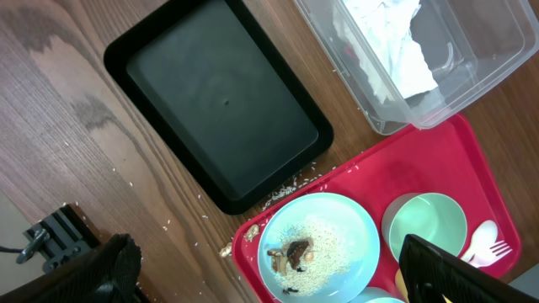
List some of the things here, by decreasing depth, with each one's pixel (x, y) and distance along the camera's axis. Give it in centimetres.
1. white plastic spoon: [486, 234], 44.5 cm
2. white plastic fork: [484, 257], 44.4 cm
3. red serving tray: [447, 158], 43.5 cm
4. green cup: [437, 218], 43.2 cm
5. light blue bowl: [360, 231], 42.5 cm
6. clear plastic container: [468, 47], 40.4 cm
7. black rectangular tray: [205, 74], 39.0 cm
8. black metal clamp: [61, 236], 38.4 cm
9. white crumpled tissue: [385, 24], 37.4 cm

